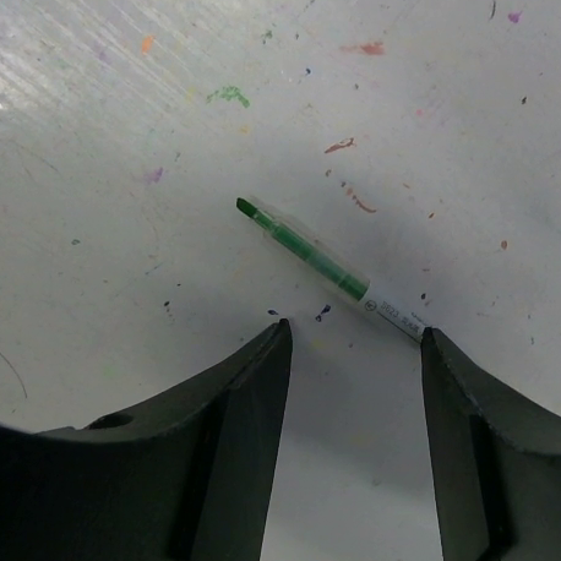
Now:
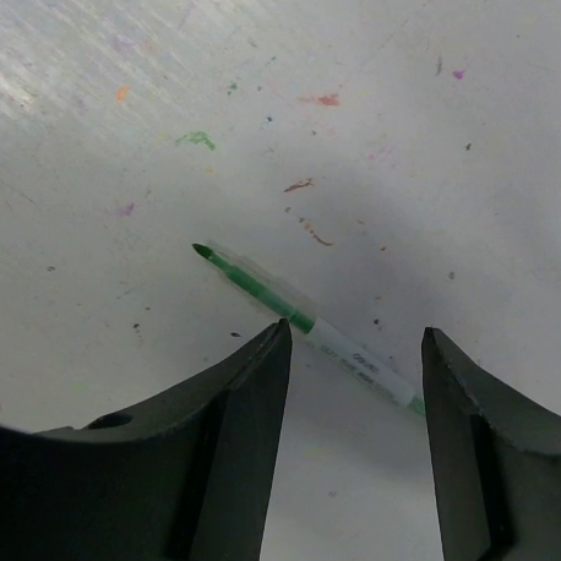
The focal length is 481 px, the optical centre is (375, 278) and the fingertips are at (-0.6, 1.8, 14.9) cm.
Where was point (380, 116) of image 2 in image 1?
[428, 67]
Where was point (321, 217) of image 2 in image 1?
[364, 181]
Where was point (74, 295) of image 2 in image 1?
[100, 271]
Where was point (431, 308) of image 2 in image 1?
[480, 281]
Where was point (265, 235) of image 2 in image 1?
[305, 200]
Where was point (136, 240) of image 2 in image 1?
[165, 209]
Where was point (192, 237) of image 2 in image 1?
[225, 204]
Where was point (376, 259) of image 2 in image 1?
[424, 227]
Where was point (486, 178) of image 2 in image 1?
[543, 135]
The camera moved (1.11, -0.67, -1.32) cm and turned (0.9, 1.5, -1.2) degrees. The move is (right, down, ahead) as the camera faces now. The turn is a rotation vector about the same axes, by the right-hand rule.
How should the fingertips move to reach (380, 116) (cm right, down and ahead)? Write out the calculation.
Match in image 1: (428, 67)
Lens distortion: small
Corrected for the turn = (428, 67) rotated by (-0.9, -1.5, 1.2) degrees = (419, 78)
Disparity in x = 419 - 380 = 39 px
Pixels from centre = 419 - 375 = 44 px
Depth = (focal length × move right - pixels from centre × move ahead) / disparity = (481 × 1.11 - 44 × (-1.32)) / 39 = (533.91 - (-58.08)) / 39 = 591.99 / 39 = 15.2 cm
Right of the camera = (x - centre x) × depth / focal length = (380 - 375) × 15.2 / 481 = 0.2 cm
Down from the camera = (y - centre y) × depth / focal length = (116 - 278) × 15.2 / 481 = -5.1 cm
Offset = (right, down, depth) - fingertips = (0.2, -5.1, 15.2) - (-0.6, 1.8, 14.9) = (0.8, -6.9, 0.3) cm
Is that point where the fingertips would close? no
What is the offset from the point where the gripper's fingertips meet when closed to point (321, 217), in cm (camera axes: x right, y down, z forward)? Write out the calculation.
Match in image 1: (364, 181)
Lens distortion: small
Corrected for the turn = (364, 181) rotated by (-0.9, -1.5, 1.2) degrees = (353, 188)
Disparity in x = 353 - 321 = 32 px
Pixels from centre = 353 - 375 = -22 px
Depth = (focal length × move right - pixels from centre × move ahead) / disparity = (481 × 1.11 - (-22) × (-1.32)) / 32 = (533.91 - 29.04) / 32 = 504.87 / 32 = 15.8 cm
Right of the camera = (x - centre x) × depth / focal length = (321 - 375) × 15.8 / 481 = -1.8 cm
Down from the camera = (y - centre y) × depth / focal length = (217 - 278) × 15.8 / 481 = -2.0 cm
Offset = (right, down, depth) - fingertips = (-1.8, -2.0, 15.8) - (-0.6, 1.8, 14.9) = (-1.2, -3.8, 0.9) cm
Is that point where the fingertips would close? no
